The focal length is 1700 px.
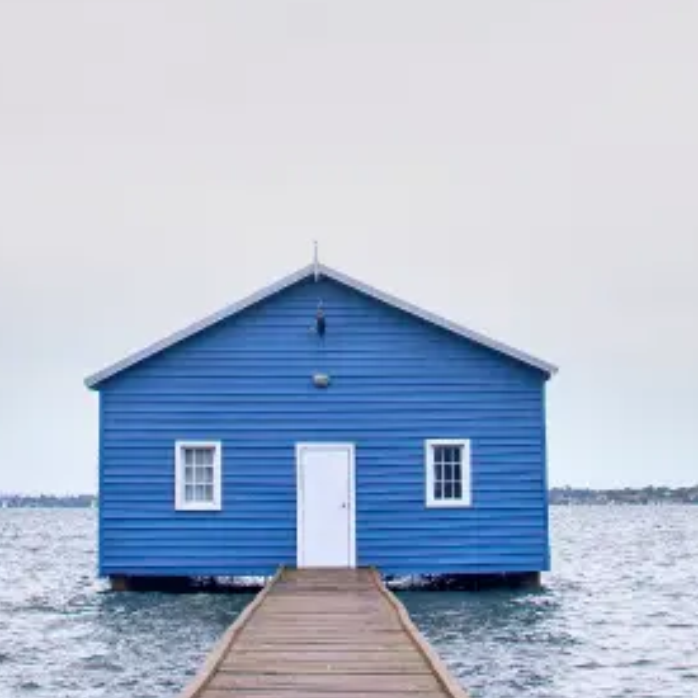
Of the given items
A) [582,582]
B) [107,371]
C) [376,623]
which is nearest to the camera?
[376,623]

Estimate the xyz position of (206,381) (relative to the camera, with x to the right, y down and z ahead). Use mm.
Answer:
(-2609, 608, 31176)

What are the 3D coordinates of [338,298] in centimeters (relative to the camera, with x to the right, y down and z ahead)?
(-19, -93, 3120)

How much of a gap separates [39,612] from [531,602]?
1075cm

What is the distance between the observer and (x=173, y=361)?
31.1m

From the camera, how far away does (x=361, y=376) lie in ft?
103

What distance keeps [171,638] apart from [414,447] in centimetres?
662

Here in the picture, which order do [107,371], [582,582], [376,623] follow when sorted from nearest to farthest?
1. [376,623]
2. [107,371]
3. [582,582]

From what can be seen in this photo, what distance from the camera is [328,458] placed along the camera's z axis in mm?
31294

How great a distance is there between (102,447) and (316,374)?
4.17 meters

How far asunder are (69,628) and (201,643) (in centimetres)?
586

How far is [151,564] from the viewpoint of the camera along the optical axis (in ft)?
104

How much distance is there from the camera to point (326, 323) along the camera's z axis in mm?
31175

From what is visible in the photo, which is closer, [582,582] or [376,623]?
[376,623]

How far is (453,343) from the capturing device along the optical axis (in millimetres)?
31521

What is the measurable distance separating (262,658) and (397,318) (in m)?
14.3

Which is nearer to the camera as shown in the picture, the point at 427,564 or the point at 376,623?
the point at 376,623

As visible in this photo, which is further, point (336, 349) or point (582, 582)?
point (582, 582)

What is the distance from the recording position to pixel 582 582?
48.9 meters

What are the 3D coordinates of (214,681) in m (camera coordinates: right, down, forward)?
(-1.25, 3.07, 15.87)

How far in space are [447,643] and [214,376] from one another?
790cm

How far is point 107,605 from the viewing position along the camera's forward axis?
34.7 metres

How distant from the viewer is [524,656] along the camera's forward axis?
2470 centimetres
